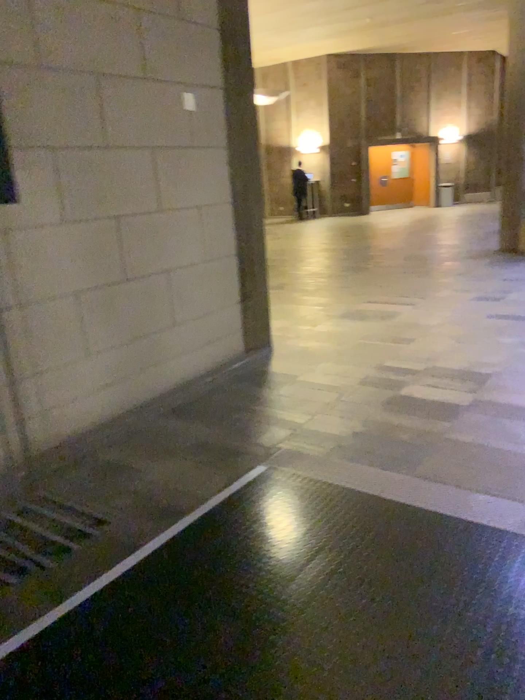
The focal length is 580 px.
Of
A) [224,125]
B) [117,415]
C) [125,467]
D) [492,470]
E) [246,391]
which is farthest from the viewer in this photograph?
[224,125]

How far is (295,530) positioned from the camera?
2.37m

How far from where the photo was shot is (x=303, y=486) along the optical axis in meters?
2.73

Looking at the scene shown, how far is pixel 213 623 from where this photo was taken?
184 cm

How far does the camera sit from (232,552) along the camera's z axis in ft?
7.36

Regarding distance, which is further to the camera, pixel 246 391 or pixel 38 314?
pixel 246 391

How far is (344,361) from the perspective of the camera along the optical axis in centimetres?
455

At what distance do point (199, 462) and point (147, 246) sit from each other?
5.08 ft

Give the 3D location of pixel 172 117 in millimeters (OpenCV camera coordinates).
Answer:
(-601, -1516, 3910)

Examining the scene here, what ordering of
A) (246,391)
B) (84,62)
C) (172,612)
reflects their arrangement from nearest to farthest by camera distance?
(172,612)
(84,62)
(246,391)

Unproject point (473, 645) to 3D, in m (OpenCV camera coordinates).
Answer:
(0.63, 0.90, 1.71)

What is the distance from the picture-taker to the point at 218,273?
4539mm

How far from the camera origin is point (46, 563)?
2318 mm

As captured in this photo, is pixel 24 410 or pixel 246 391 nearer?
pixel 24 410

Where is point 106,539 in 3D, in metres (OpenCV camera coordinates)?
(-0.66, 0.84, 2.48)

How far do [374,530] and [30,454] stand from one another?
1.91 metres

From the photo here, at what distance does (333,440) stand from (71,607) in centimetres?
170

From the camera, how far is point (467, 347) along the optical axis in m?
4.59

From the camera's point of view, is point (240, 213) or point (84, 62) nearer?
point (84, 62)

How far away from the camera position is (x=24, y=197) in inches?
121

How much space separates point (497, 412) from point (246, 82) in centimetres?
300

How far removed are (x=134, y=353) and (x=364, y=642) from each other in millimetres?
2556

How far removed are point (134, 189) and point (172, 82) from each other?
0.81 metres
